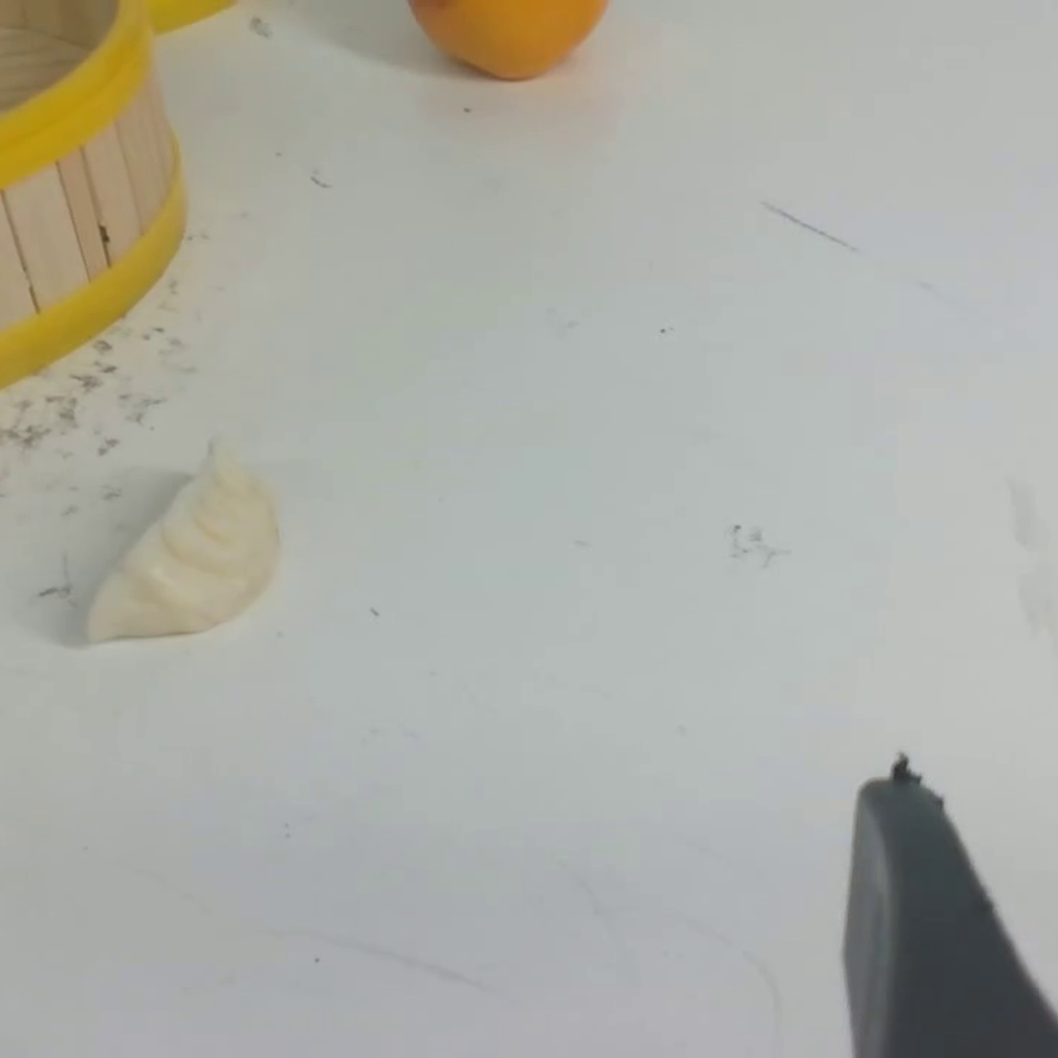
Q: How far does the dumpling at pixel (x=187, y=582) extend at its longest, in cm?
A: roughly 4.4 centimetres
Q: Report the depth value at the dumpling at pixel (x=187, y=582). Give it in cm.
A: roughly 29.6 centimetres
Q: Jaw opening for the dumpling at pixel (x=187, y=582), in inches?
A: roughly 1.1 inches
